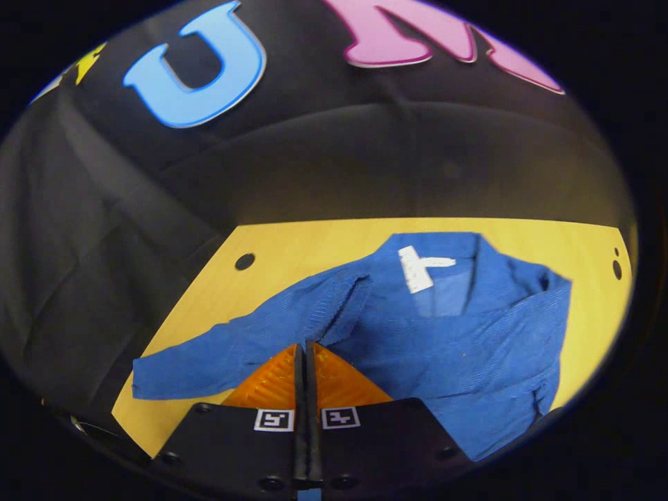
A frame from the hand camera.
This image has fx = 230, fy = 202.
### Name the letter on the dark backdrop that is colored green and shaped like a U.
The U is blue, not green.

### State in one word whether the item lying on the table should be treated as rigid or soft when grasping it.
Soft

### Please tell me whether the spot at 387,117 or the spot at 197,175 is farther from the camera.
The spot at 197,175

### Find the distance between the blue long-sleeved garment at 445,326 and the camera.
23 centimeters

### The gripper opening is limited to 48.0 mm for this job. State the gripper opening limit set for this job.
The gripper opening limit is 48.0 mm.

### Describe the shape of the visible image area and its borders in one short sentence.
The view is a rounded, wide-angle fisheye image with black corners.

